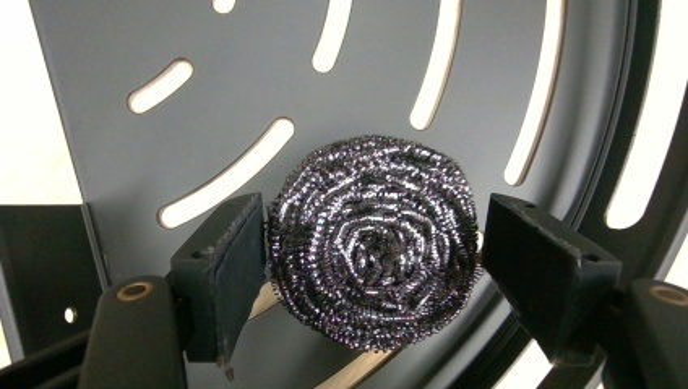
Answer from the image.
> what depth is point (184, 307) at
Give it in metres.
~0.064 m
> what depth is point (193, 313) at
Give it in metres.
~0.066 m
> what depth is point (497, 159) at
Give it in metres.
~0.130 m
> what depth is point (229, 109) at
Give it in metres.
~0.124 m
> what depth is point (359, 187) at
Give it in metres.
~0.076 m
> what depth is point (646, 302) at
Give it in metres.
~0.060 m
